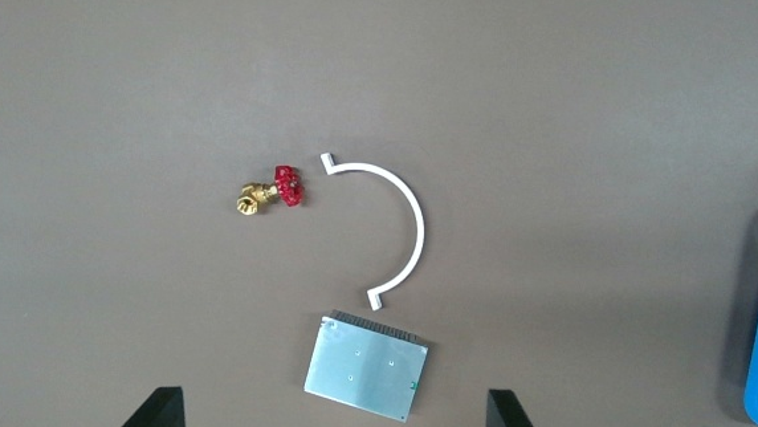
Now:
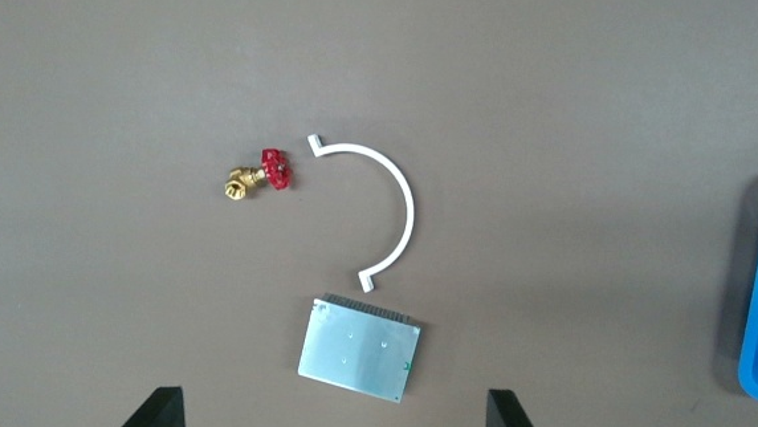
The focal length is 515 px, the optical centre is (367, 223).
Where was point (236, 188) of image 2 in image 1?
[248, 204]
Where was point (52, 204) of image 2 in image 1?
[64, 215]
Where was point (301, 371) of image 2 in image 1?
[307, 388]
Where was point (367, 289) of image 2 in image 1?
[375, 307]
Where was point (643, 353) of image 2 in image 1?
[648, 378]
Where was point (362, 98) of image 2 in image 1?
[375, 119]
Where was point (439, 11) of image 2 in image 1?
[453, 35]
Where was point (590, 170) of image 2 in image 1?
[599, 195]
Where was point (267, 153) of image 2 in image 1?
[279, 170]
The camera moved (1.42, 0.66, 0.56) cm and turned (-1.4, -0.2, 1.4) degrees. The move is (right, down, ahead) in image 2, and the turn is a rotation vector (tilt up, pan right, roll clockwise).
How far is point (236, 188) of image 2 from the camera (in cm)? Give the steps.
In image 1: (248, 204)
Lens distortion: small
With the camera's turn undone = (248, 204) rotated by (1.4, 0.2, -1.4) degrees = (249, 194)
Parallax in x = 249 - 236 = 13 px
Pixels from centre = 249 - 367 = -118 px
Depth = (focal length · move right - pixels from centre · move ahead) / parallax = (515 · 1.42 - (-118) · 0.56) / 13 = (731.3 - (-66.08)) / 13 = 797.38 / 13 = 61.3 cm
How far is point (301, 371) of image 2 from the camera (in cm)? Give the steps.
In image 1: (307, 388)
Lens distortion: small
With the camera's turn undone = (307, 388) rotated by (1.4, 0.2, -1.4) degrees = (313, 376)
Parallax in x = 313 - 301 = 12 px
Pixels from centre = 313 - 367 = -54 px
Depth = (focal length · move right - pixels from centre · move ahead) / parallax = (515 · 1.42 - (-54) · 0.56) / 12 = (731.3 - (-30.24)) / 12 = 761.54 / 12 = 63.5 cm
